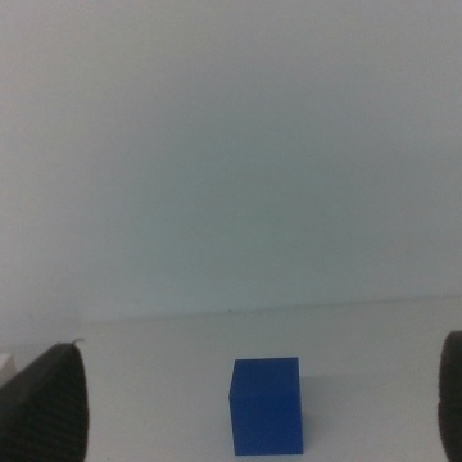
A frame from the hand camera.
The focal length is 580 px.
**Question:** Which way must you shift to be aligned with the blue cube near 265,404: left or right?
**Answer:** right

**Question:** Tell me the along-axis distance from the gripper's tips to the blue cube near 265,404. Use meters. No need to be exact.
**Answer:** 0.24 meters

